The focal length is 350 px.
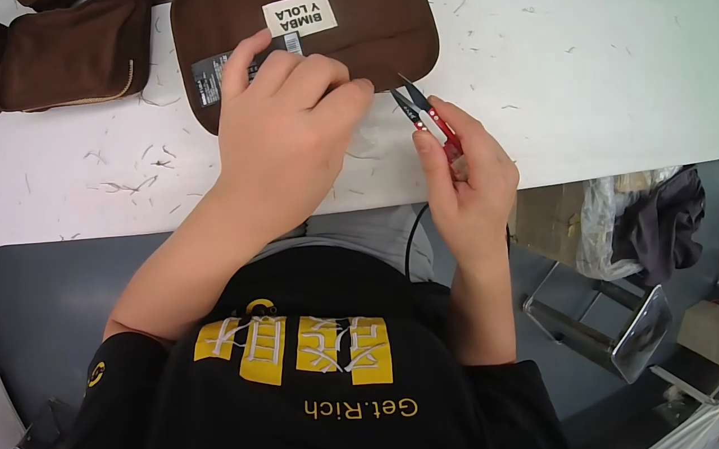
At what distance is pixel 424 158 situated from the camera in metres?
0.251

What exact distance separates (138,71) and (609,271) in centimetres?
75.2

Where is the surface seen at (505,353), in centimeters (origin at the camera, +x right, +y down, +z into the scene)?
(16.7, 14.7, 34.9)

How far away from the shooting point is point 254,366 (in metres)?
0.232

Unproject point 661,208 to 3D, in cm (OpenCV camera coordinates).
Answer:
(64.4, -1.6, 52.2)

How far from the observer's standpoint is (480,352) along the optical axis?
33.0 centimetres

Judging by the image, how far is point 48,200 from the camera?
0.287m

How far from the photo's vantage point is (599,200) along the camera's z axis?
0.490 meters

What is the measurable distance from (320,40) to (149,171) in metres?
0.215

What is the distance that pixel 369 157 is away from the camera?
0.327m

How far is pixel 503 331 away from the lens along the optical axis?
1.116 ft

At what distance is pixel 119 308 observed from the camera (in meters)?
0.272

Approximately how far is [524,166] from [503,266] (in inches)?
4.90

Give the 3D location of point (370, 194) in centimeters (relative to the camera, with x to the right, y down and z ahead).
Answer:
(1.1, -2.8, 32.8)

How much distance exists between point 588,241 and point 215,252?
1.901ft

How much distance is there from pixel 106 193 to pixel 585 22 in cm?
62.5

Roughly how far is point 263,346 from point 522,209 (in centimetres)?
71.9

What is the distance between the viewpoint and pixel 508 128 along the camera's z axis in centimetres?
33.9
